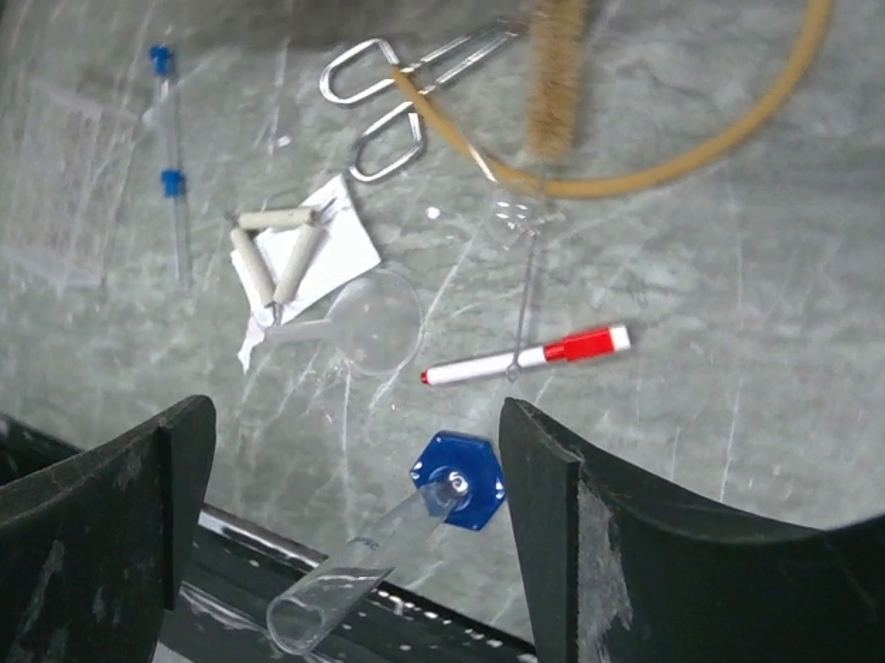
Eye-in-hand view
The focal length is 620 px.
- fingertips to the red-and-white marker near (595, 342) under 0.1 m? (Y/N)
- N.
